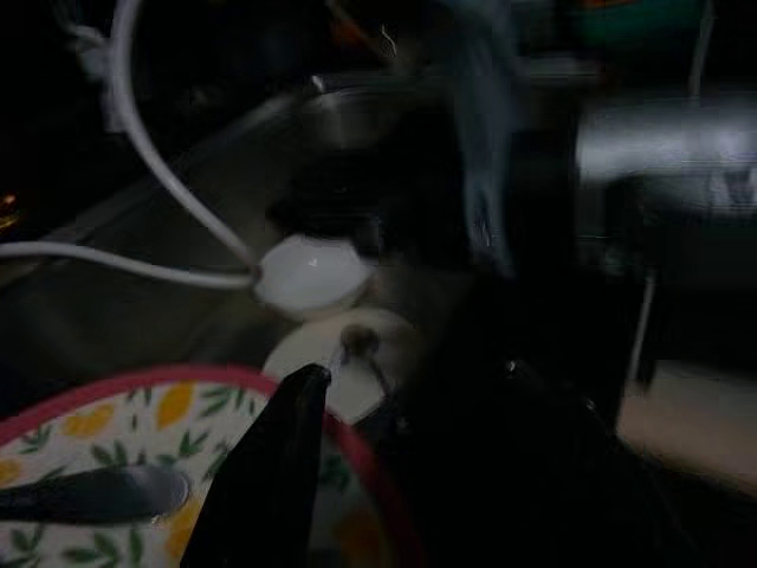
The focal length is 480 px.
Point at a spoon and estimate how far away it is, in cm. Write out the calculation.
Pixel: (83, 490)
Edge pixels: (93, 470), (95, 524)
Span in the image = √((95 − 93)² + (524 − 470)²) = 54 px
True span ≈ 1.8 cm
Depth = focal length × true span / span in the image = 480 × 1.8 / 54 = 16.0 cm
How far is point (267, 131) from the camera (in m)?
0.587
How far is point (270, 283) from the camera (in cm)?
55.6
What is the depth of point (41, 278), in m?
0.397
